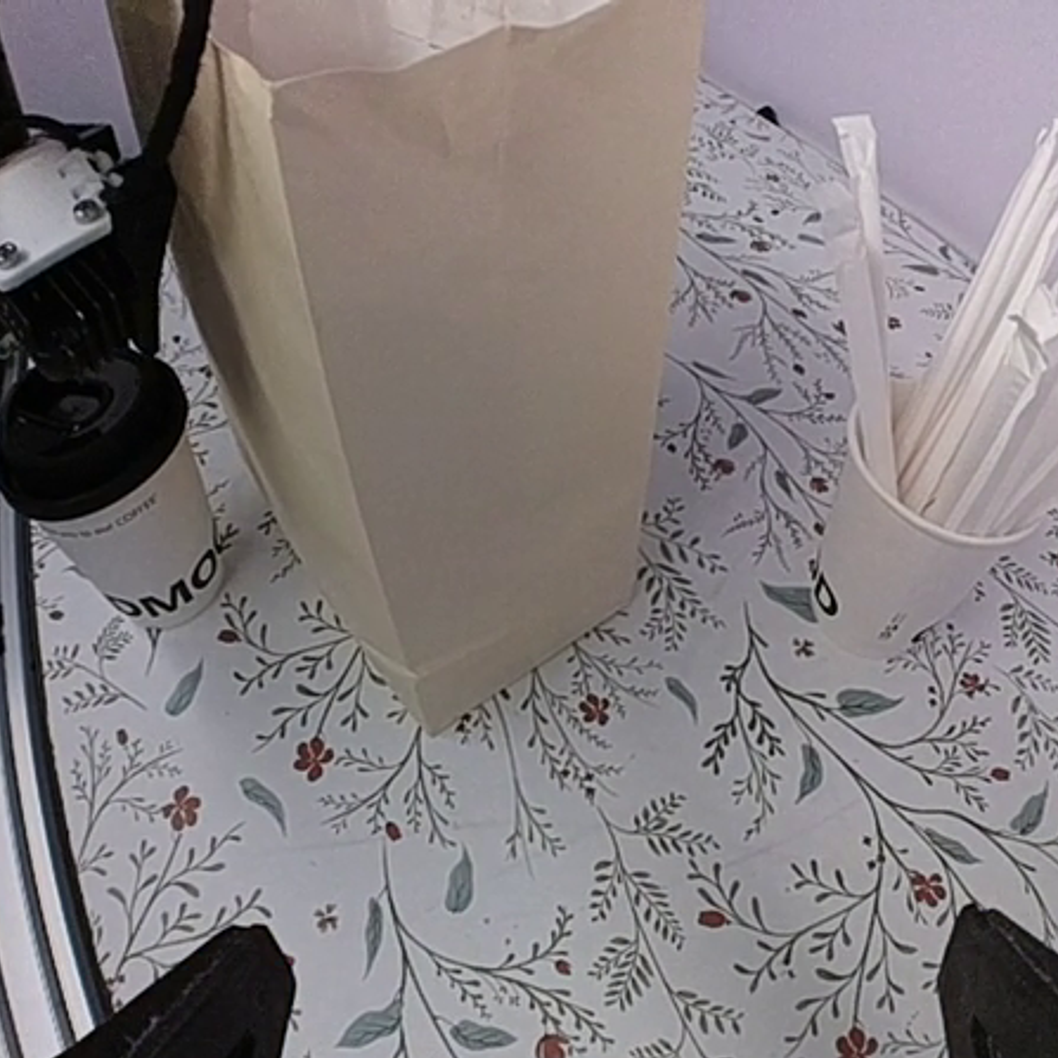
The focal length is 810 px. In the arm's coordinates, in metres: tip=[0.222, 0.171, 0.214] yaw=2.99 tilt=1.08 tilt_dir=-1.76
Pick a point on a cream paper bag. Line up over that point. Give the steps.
Cream paper bag: pixel (431, 211)
Spot straight below the gripper: (570, 1042)
Gap right in the image ≈ -0.036 m
Gap up in the image ≈ 0.140 m
Image right, in the arm's axes = (cos(yaw), sin(yaw)) = (cos(2.99), sin(2.99)) = (-0.989, 0.151)
Image up, in the arm's axes = (-sin(yaw), cos(yaw)) = (-0.151, -0.989)
Move = gap right · image right + gap up · image up = -0.036 · (-0.989, 0.151) + 0.140 · (-0.151, -0.989) = (0.014, -0.144) m
Target = tip + move = (0.222, 0.171) + (0.014, -0.144) = (0.236, 0.027) m
Distance to move = √(0.014² + (-0.144)²) = 0.145 m
Already lined up (within 0.02 m)? 0.145 ≥ 0.02, so no
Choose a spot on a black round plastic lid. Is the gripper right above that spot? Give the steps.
Black round plastic lid: pixel (84, 439)
Spot straight below the gripper: (570, 1042)
Gap right in the image ≈ -0.187 m
Gap up in the image ≈ 0.181 m
Image right, in the arm's axes = (cos(yaw), sin(yaw)) = (cos(2.99), sin(2.99)) = (-0.989, 0.151)
Image up, in the arm's axes = (-sin(yaw), cos(yaw)) = (-0.151, -0.989)
Move = gap right · image right + gap up · image up = -0.187 · (-0.989, 0.151) + 0.181 · (-0.151, -0.989) = (0.158, -0.207) m
Target = tip + move = (0.222, 0.171) + (0.158, -0.207) = (0.380, -0.036) m
Distance to move = √(0.158² + (-0.207)²) = 0.260 m
Lined up (within 0.02 m)? 0.260 ≥ 0.02, so no
